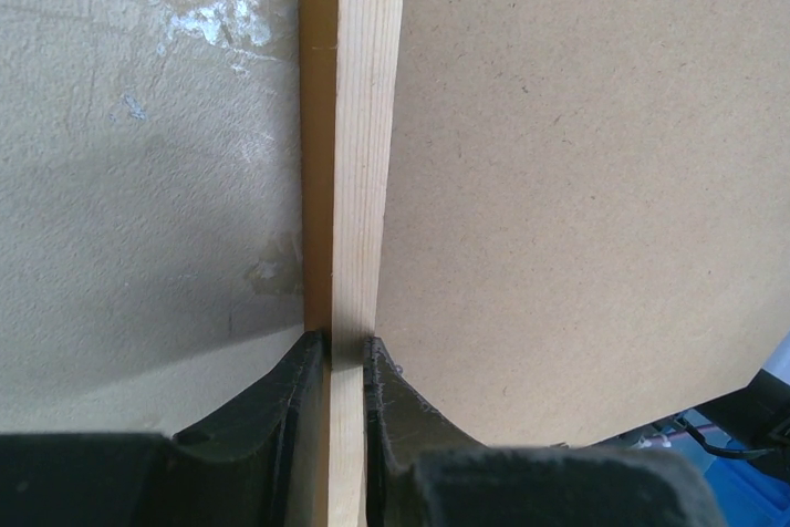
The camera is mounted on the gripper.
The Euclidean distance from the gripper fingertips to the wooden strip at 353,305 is 2 cm.
